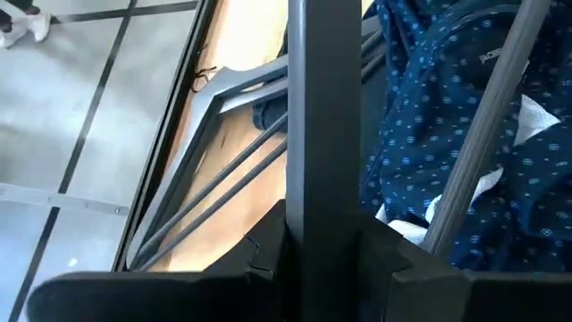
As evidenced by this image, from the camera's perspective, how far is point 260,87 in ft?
1.217

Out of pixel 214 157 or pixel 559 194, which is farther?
pixel 214 157

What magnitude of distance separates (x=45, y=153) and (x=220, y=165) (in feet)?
6.634

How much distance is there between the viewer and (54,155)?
5.846 ft

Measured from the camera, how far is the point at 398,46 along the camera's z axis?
0.269 m

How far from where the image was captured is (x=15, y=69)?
220.3 centimetres

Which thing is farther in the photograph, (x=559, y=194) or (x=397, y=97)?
(x=397, y=97)

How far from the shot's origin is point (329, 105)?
70mm

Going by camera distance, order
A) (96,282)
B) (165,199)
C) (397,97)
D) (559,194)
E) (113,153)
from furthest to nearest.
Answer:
(113,153) > (165,199) > (397,97) > (559,194) > (96,282)

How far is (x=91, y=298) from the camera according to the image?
36 mm

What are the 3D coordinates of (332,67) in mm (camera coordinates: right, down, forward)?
(11, -23, 70)

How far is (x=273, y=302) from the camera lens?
0.062m

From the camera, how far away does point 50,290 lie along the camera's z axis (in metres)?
0.036

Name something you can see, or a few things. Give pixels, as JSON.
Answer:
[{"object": "hanger", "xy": [204, 108]}]

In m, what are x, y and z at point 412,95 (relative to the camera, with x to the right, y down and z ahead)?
(0.091, -0.050, 0.210)

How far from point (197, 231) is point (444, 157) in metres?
0.310

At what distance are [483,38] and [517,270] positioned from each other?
156mm

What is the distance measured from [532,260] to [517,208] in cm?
3.5
